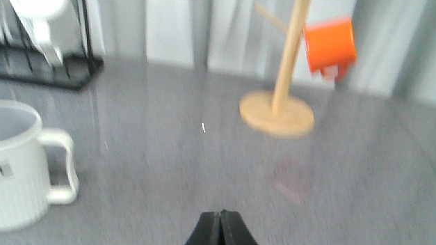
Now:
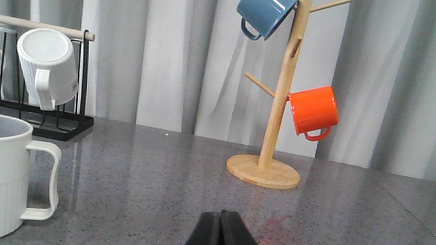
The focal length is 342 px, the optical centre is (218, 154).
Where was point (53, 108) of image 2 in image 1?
[59, 60]
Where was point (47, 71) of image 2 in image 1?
[47, 28]
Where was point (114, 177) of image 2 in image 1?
[129, 137]
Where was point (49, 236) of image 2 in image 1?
[75, 215]
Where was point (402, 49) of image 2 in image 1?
out of view
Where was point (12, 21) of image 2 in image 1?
out of view
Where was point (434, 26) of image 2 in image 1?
out of view
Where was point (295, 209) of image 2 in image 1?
[306, 162]
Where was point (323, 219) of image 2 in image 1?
[333, 171]
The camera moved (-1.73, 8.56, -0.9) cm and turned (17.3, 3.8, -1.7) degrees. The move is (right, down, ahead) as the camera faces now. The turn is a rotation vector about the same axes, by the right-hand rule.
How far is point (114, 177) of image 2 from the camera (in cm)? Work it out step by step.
Same point in image 1: (129, 137)
Lens distortion: small
With the camera's turn undone = (129, 137) rotated by (-17.3, -3.8, 1.7) degrees = (100, 240)
Disparity in y = 240 - 177 = 63 px
Pixels from centre = 240 - 154 = 86 px
Depth = (focal length * move down - pixels from centre * move ahead) / disparity = (342 * 8.56 - 86 * (-0.9)) / 63 = (2927.52 - (-77.4)) / 63 = 3004.92 / 63 = 47.7 cm
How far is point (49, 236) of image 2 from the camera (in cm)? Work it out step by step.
Same point in image 1: (75, 215)
Lens distortion: small
With the camera's turn undone = (75, 215) rotated by (-17.3, -3.8, 1.7) degrees = (26, 330)
Disparity in y = 330 - 236 = 94 px
Pixels from centre = 330 - 154 = 176 px
Depth = (focal length * move down - pixels from centre * move ahead) / disparity = (342 * 8.56 - 176 * (-0.9)) / 94 = (2927.52 - (-158.4)) / 94 = 3085.92 / 94 = 32.8 cm
